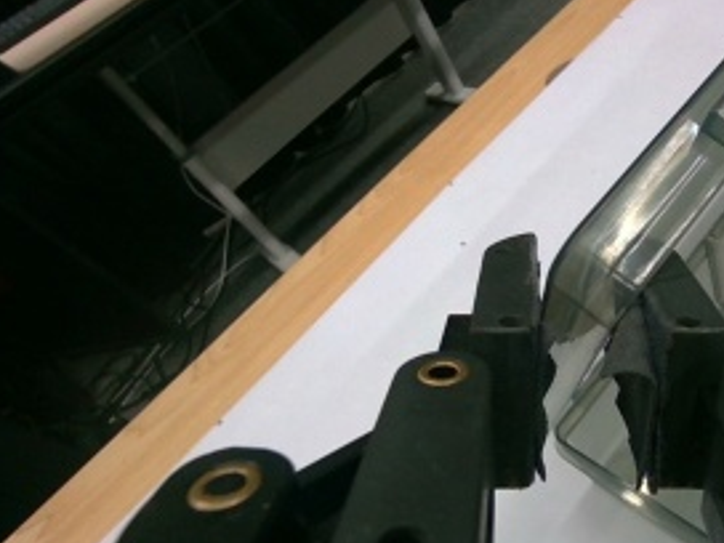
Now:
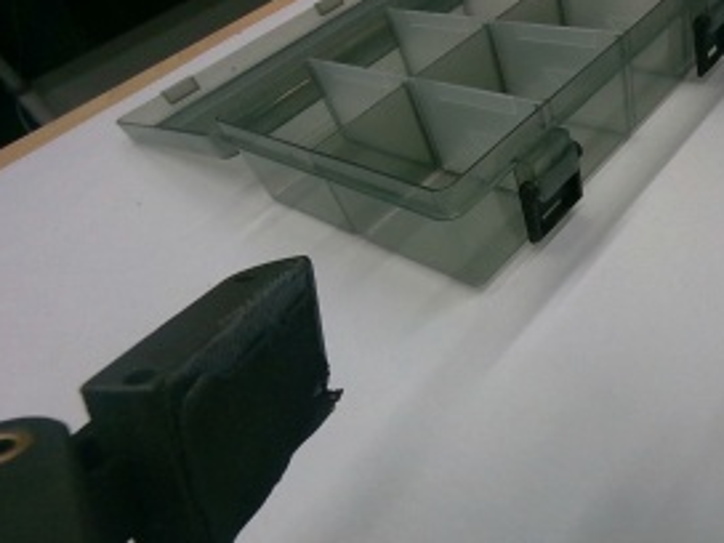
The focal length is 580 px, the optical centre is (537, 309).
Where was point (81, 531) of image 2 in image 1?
on the gripper
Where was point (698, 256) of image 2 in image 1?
out of view
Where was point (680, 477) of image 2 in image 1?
out of view
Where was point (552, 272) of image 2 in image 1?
out of view
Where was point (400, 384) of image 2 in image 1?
out of view
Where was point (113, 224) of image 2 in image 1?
hidden
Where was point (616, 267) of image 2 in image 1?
out of view
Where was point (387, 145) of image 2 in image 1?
out of view
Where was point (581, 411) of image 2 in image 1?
out of view
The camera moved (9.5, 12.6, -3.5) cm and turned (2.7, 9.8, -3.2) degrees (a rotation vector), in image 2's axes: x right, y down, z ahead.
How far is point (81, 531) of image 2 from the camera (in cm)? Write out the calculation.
In image 1: it moves with the camera, so can't triangulate
Depth ≈ 5.2 cm
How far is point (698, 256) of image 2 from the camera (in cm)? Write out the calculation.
In image 1: out of view, so can't triangulate
Depth ≈ 18.4 cm
